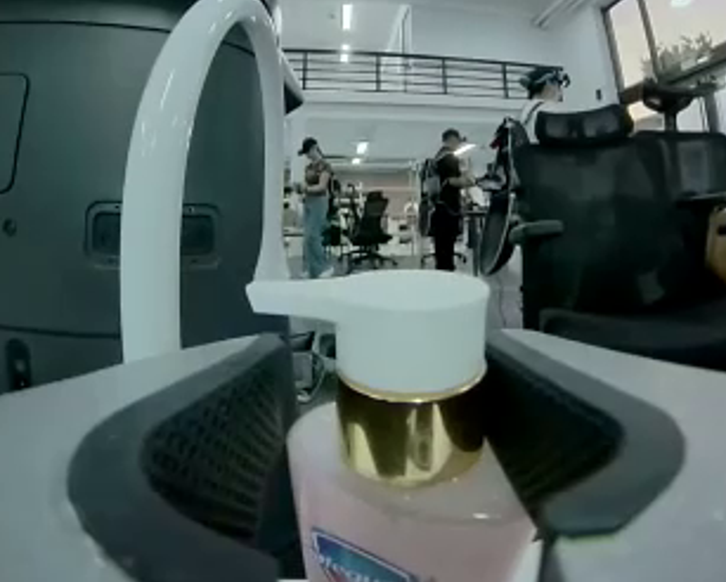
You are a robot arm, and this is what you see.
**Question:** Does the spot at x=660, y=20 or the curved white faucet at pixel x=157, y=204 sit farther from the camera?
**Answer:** the spot at x=660, y=20

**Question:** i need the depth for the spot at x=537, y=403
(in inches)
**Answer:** 2.9 inches

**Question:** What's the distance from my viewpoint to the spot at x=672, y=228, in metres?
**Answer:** 0.874 metres

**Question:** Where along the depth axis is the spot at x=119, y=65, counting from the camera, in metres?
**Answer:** 0.274 metres

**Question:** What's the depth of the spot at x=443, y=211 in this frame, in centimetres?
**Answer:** 368.1 centimetres

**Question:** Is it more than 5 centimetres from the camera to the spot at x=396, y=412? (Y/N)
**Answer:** Y

